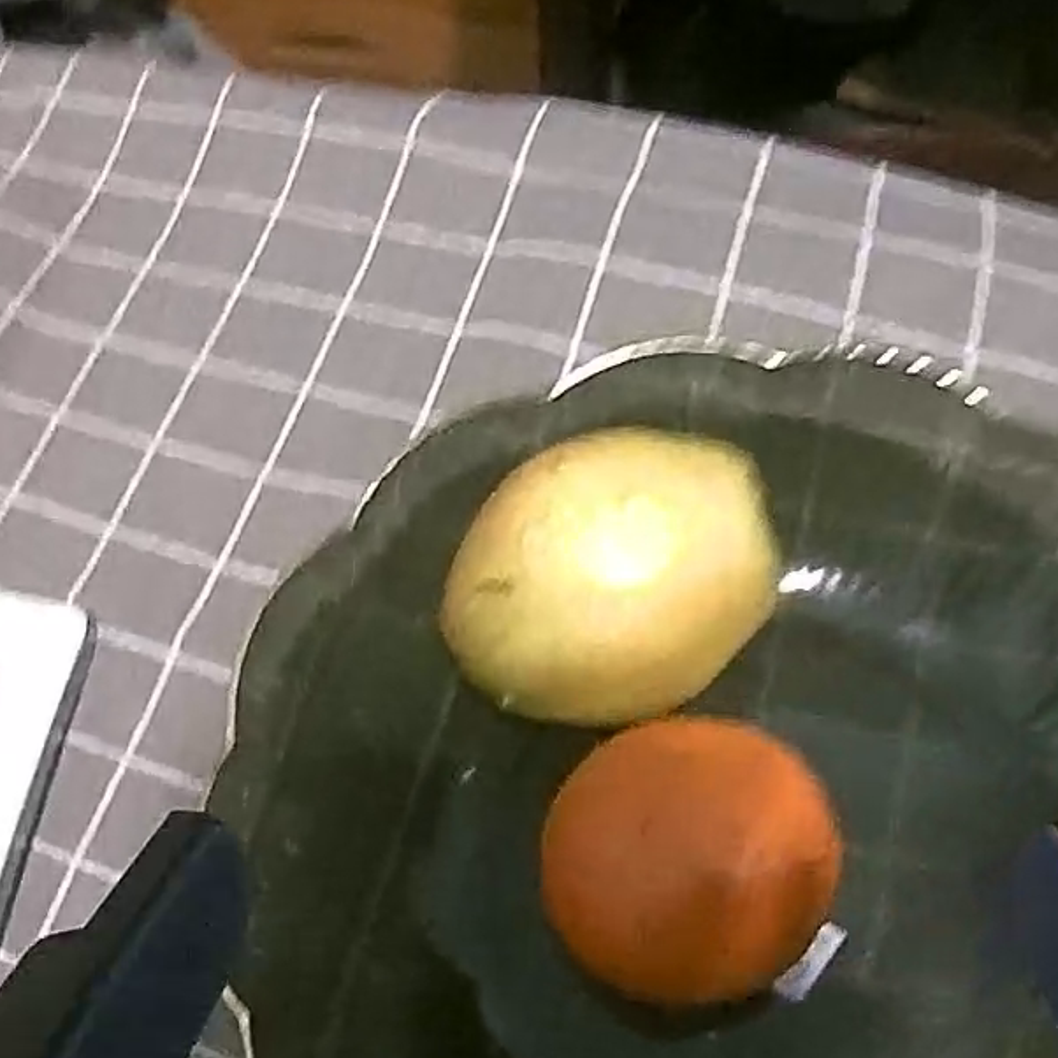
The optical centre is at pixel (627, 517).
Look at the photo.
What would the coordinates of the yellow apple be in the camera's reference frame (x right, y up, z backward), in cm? (-0.4, -0.9, -23.1)
